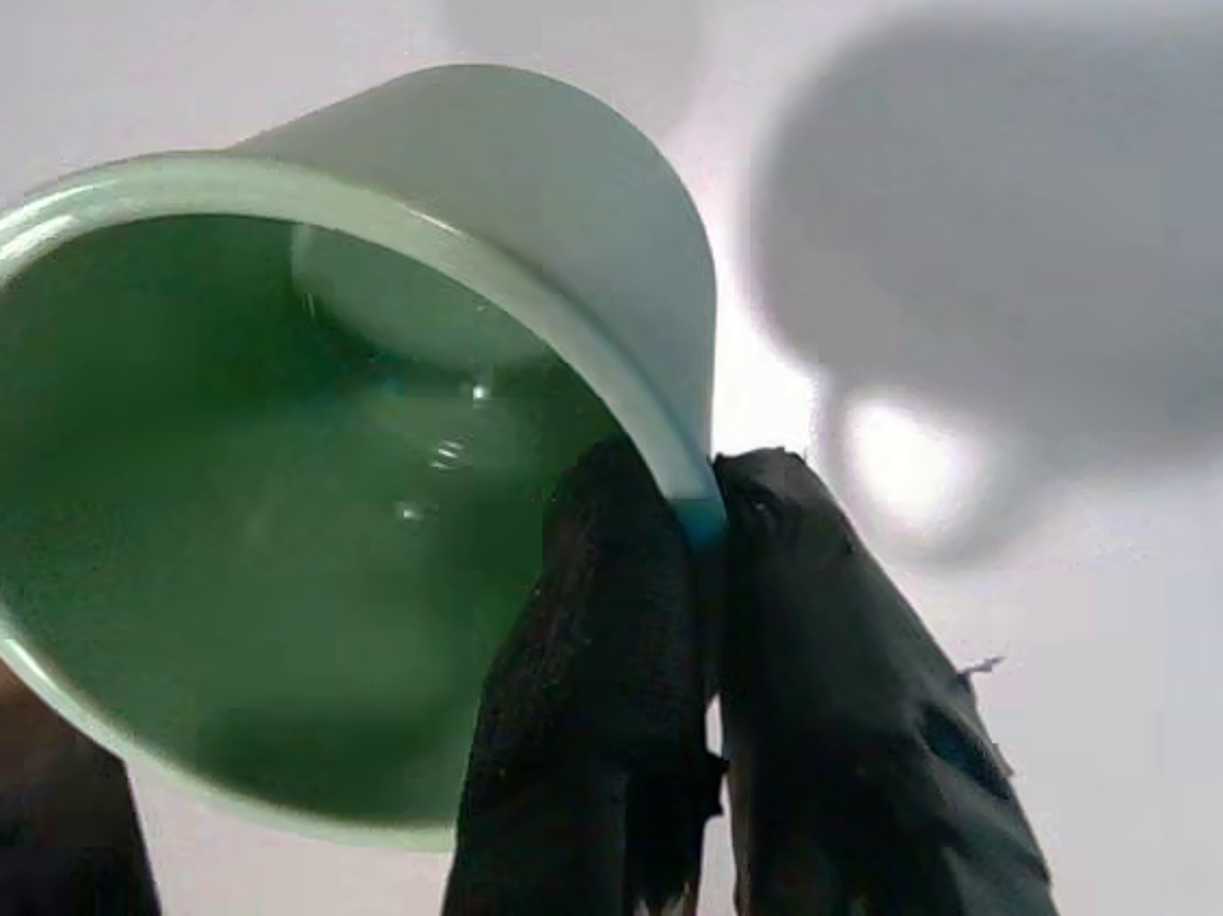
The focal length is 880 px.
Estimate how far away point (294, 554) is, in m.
0.14
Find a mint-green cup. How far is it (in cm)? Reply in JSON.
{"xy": [262, 396], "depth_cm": 14.4}
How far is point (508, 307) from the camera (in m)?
0.07
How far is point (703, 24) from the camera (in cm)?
22.1
